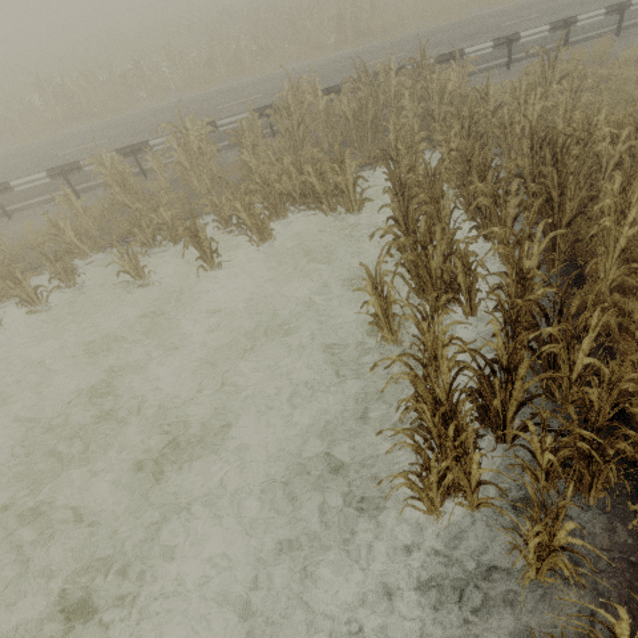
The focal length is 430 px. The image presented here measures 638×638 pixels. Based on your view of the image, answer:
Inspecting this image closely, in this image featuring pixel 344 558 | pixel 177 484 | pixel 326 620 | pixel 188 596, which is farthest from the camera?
pixel 177 484

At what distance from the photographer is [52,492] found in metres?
6.73

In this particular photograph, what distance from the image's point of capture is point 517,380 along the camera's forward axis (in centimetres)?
404

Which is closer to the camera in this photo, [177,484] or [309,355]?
[177,484]

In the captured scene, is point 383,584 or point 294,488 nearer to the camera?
point 383,584

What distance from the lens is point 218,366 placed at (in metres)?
7.87

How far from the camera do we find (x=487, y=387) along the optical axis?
4.31m

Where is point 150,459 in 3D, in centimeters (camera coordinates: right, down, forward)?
(-257, 217, 674)

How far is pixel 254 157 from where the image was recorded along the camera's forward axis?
1053cm

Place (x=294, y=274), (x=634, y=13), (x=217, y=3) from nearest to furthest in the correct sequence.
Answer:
(x=294, y=274) < (x=634, y=13) < (x=217, y=3)

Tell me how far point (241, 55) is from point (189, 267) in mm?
15727

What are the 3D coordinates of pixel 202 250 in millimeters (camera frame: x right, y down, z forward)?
(-2356, -1399, 8976)

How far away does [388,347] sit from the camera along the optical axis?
6852 millimetres

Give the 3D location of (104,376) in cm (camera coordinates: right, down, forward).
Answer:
(-404, 111, 839)

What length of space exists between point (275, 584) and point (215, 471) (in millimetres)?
1900

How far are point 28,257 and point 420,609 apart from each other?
11715 mm

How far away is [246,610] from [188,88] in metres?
21.7

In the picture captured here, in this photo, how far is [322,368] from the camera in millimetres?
6986

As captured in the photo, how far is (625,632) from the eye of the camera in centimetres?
275

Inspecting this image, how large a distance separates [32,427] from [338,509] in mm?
5908

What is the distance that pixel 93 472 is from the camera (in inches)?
268

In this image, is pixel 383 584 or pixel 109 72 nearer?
pixel 383 584
